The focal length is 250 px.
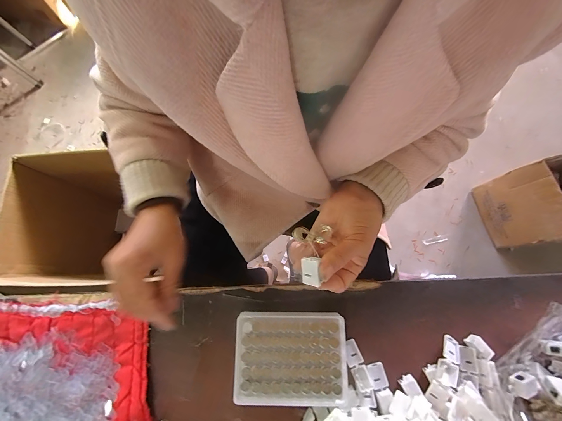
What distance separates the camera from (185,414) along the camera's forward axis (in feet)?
1.000

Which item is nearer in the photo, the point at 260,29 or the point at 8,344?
the point at 260,29

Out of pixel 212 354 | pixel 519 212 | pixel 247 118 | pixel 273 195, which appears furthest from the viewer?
pixel 519 212

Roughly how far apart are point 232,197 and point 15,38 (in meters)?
1.972

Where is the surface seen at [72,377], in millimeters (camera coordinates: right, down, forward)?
(-260, 208, 310)

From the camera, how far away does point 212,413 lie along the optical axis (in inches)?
12.10

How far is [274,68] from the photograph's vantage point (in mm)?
172

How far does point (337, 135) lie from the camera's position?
0.789 feet

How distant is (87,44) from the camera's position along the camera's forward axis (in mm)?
1392

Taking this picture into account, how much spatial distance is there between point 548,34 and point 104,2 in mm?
318

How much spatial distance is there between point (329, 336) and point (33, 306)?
0.395 meters

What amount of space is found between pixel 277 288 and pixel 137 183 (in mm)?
221

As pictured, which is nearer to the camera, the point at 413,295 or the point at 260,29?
the point at 260,29

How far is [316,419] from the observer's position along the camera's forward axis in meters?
0.293

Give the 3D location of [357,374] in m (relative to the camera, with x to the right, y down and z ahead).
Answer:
(0.095, 0.203, 0.307)

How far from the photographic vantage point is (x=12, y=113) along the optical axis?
123.7 centimetres

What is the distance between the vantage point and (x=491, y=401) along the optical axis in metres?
0.287

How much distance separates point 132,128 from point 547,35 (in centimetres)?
40.8

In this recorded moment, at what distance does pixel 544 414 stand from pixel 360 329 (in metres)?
0.205

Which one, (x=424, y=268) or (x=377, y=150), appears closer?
(x=377, y=150)

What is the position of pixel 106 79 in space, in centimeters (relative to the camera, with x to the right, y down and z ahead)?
(-20.8, -15.7, 29.4)

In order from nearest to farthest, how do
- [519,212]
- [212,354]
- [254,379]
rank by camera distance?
[254,379]
[212,354]
[519,212]

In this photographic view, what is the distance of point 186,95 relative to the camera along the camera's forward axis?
0.688 ft
